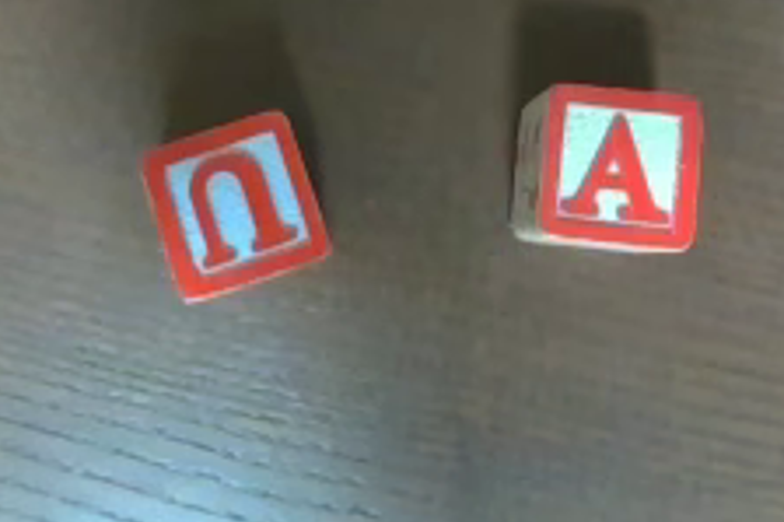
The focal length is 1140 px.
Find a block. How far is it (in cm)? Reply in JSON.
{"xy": [225, 176], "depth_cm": 21.8}
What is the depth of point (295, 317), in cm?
24.5
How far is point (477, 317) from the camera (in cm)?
24.4
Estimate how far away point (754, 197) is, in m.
0.246
